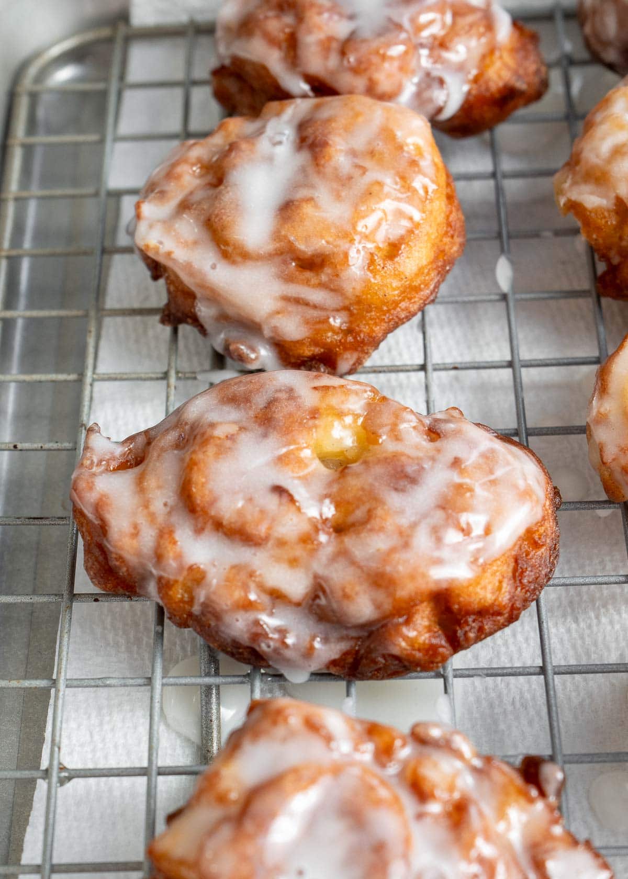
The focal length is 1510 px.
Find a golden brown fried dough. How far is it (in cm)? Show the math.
Location: (321, 526)
Edges: (71, 494), (557, 550)
Apparent span = sqrt((557 - 71)**2 + (550 - 494)**2) = 489 px
True span ~ 9.7 cm
Distance = focal length * true span / apparent span = 1510 * 9.7 / 489 = 30.0 cm
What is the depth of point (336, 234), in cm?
32.0
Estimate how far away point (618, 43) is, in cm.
36.9
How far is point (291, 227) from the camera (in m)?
0.32
